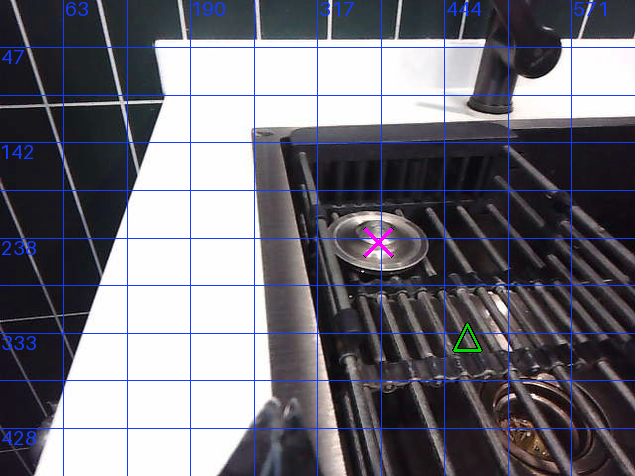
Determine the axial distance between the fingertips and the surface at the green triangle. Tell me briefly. Approximately 0.171 m.
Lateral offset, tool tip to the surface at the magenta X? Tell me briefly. Just about 0.050 m to the right.
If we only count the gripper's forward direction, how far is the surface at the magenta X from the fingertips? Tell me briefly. Approx. 0.256 m.
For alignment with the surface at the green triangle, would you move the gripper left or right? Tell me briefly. Should be right.
